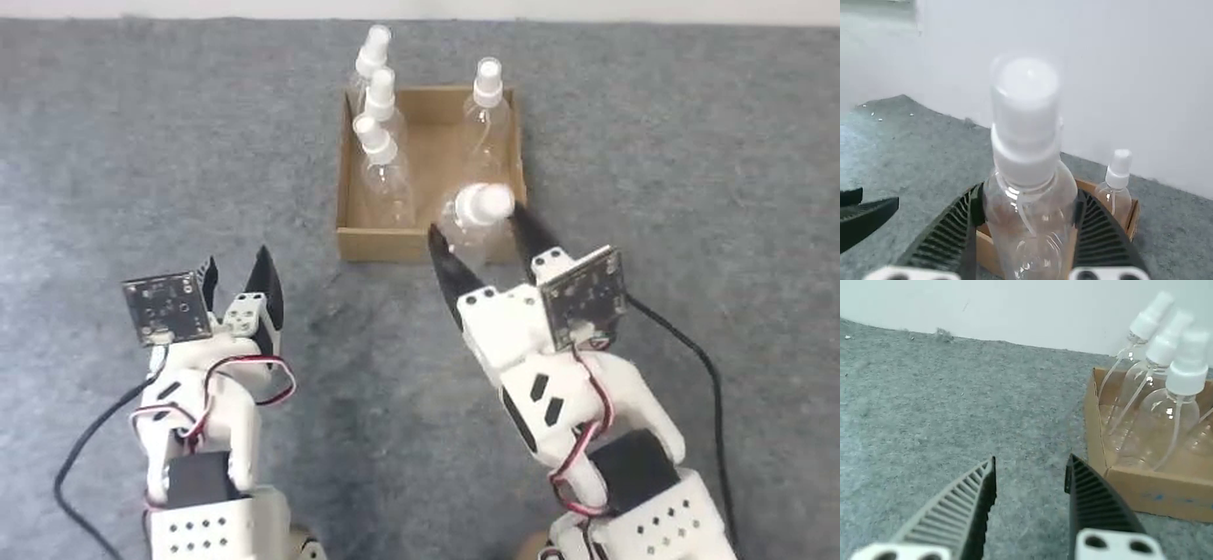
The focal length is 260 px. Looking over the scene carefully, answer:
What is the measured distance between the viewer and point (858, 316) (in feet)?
1.69

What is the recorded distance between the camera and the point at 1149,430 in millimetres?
241

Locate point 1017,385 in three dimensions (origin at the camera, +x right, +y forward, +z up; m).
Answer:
(-0.013, 0.395, 0.055)

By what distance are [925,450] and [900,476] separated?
0.127ft

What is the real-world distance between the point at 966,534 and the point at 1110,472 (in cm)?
15.6

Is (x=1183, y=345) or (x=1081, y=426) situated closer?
(x=1183, y=345)

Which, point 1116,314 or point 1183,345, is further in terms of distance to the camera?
point 1116,314

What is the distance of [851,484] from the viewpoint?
0.26 metres

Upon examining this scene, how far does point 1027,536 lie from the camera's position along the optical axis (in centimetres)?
22.5

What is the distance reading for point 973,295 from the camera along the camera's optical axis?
44.7 centimetres

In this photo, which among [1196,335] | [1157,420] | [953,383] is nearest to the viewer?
[1196,335]

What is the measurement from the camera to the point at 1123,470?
20.6cm

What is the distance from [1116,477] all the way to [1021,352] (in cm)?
31.8

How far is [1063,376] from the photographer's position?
16.41 inches

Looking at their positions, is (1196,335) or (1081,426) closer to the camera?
(1196,335)

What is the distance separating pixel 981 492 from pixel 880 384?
0.35 meters

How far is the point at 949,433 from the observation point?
312 mm

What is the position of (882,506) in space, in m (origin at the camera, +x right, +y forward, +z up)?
(-0.132, 0.242, -0.078)

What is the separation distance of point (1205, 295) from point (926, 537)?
1.551 feet

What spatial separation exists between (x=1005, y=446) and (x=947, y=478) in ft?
0.23

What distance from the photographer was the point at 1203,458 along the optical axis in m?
0.29

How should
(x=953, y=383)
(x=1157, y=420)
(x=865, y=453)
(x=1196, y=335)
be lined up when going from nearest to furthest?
(x=1196, y=335) < (x=1157, y=420) < (x=865, y=453) < (x=953, y=383)

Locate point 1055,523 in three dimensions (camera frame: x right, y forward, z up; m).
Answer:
(0.026, 0.234, -0.091)
